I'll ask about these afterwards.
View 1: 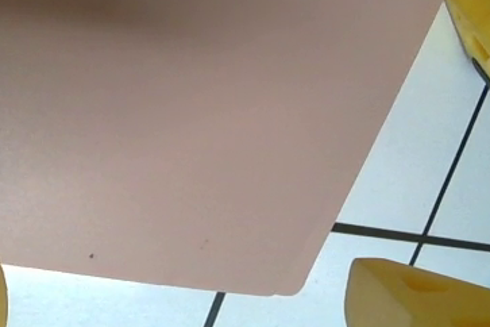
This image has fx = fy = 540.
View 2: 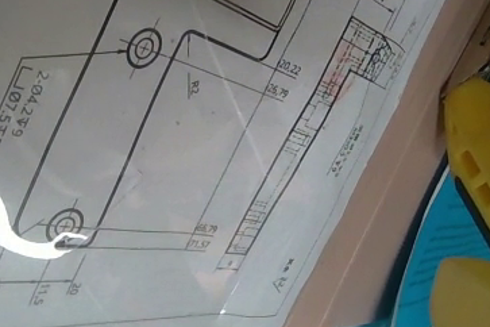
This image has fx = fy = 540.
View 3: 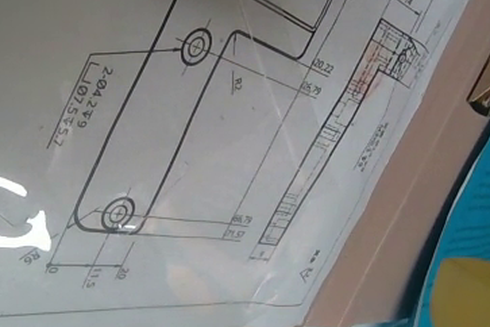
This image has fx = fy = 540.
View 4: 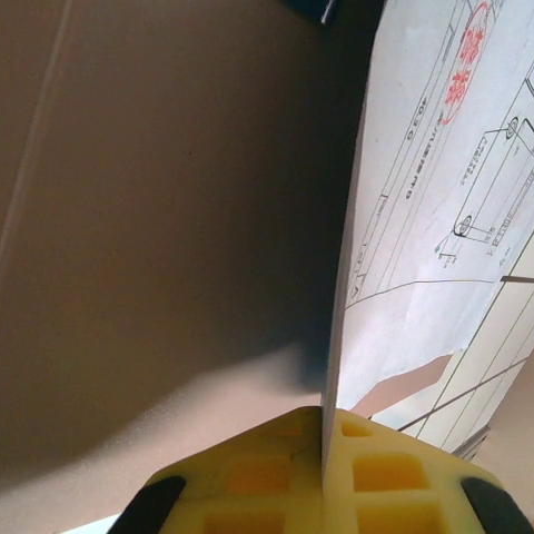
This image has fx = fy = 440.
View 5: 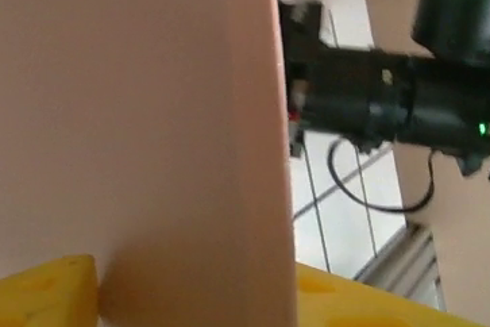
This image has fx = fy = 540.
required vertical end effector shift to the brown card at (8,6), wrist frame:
up: 0.041 m
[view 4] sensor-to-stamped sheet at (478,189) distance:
0.156 m
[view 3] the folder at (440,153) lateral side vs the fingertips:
right
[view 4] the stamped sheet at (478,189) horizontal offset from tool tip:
right: 0.058 m
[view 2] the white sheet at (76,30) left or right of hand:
left
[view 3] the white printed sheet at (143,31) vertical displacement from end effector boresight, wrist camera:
up: 0.037 m
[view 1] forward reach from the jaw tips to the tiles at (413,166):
0.104 m
